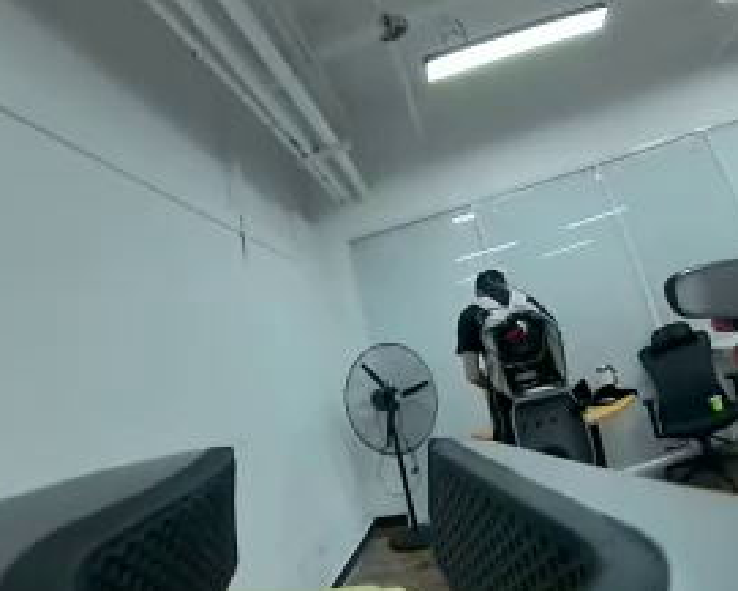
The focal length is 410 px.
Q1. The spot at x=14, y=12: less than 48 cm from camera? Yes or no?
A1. no

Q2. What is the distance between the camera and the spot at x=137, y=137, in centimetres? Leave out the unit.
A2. 143.1

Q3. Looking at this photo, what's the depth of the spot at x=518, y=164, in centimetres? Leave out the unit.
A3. 318.2

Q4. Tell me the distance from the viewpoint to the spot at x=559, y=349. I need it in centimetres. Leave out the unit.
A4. 171.3

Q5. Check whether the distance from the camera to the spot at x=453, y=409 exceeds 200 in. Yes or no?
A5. no

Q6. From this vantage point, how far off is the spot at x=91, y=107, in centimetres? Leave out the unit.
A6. 119.7

